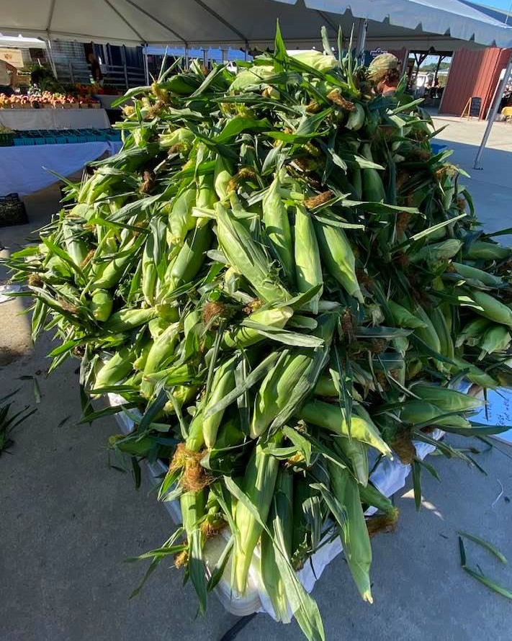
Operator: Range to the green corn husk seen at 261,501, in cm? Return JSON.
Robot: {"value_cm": 85.2}
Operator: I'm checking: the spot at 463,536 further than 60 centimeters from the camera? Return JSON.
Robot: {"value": true}
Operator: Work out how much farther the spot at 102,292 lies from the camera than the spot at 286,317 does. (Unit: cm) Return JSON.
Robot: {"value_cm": 25.8}
